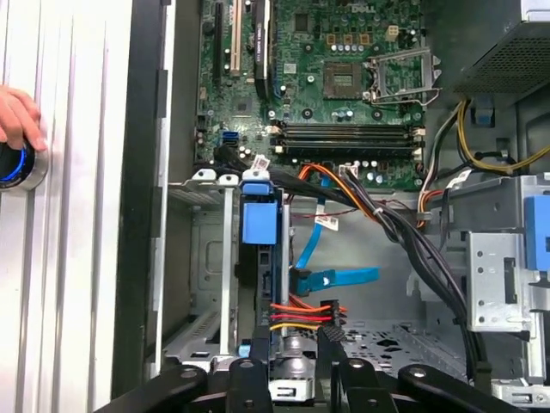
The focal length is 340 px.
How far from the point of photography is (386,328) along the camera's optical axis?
1.178 ft

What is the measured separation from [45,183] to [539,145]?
21.04 inches

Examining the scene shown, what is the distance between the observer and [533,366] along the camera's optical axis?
209 millimetres

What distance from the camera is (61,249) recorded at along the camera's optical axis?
1.258 ft

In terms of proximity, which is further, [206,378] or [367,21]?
[367,21]

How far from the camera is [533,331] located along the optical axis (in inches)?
8.24

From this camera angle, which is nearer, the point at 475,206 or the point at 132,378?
the point at 132,378

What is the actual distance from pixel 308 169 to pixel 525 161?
198 millimetres

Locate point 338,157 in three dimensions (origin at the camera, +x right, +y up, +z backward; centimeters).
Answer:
(6.8, 5.5, -35.4)

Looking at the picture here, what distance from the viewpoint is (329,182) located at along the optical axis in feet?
1.064

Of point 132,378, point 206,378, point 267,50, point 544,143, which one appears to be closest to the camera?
point 206,378

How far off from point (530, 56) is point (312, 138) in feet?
0.633

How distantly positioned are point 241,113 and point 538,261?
11.41 inches

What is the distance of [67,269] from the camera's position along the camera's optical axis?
1.253 feet

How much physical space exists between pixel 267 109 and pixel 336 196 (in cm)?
13.0

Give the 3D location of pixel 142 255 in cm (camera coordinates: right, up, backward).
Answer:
(-7.9, -2.7, -20.5)

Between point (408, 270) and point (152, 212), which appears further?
point (408, 270)

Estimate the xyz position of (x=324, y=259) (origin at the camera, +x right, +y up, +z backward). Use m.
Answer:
(0.057, -0.054, -0.375)

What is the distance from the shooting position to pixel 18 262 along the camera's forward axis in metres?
0.382

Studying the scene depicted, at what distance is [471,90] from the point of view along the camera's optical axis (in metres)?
0.333

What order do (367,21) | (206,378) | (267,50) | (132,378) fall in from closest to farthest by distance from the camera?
(206,378) < (132,378) < (267,50) < (367,21)

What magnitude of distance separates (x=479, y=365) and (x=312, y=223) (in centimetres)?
20.3

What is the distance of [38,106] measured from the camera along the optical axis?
39.3cm
